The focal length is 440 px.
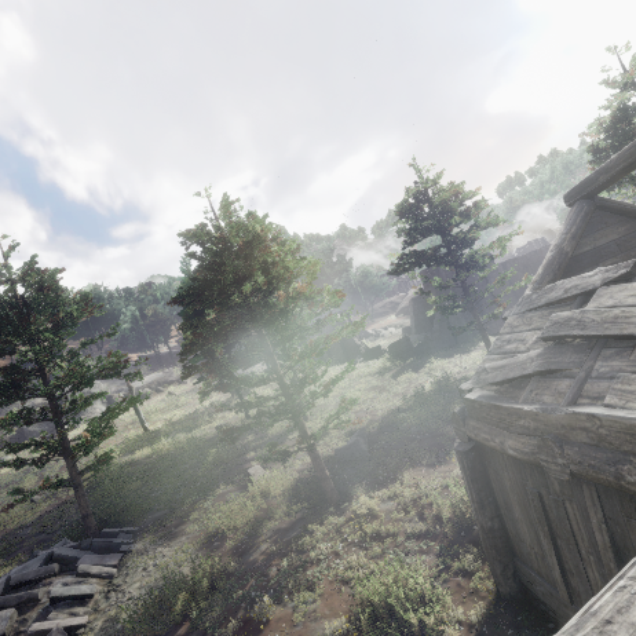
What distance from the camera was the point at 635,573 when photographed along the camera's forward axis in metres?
2.84

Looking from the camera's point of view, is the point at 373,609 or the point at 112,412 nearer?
the point at 373,609

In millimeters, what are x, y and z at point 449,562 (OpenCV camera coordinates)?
(2698, 4993, 9306)

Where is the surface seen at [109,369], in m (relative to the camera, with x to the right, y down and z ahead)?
(-8.00, 1.96, 17.06)

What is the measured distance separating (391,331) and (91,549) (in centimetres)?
3893

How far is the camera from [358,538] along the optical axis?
36.3 feet

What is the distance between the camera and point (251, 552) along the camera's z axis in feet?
39.0

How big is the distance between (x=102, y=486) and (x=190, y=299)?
1437 centimetres

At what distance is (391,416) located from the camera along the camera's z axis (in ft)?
63.6

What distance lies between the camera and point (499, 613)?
25.5ft

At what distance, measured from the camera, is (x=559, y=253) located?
8.70m

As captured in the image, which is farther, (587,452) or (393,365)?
(393,365)

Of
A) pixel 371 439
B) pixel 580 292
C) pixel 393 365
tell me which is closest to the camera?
pixel 580 292

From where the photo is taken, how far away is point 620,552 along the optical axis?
5.16 metres

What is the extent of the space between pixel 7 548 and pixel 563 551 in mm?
21122

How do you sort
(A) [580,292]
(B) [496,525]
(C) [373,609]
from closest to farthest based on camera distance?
(A) [580,292] < (B) [496,525] < (C) [373,609]

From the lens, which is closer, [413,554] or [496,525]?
[496,525]

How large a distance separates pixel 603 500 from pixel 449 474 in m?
7.82

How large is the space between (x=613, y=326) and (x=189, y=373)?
35.5ft

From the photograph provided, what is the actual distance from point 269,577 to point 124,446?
21.3m

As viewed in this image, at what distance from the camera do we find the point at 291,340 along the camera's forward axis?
560 inches

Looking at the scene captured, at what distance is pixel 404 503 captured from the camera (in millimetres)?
11786

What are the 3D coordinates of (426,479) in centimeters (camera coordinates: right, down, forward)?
(305, 454, 1268)
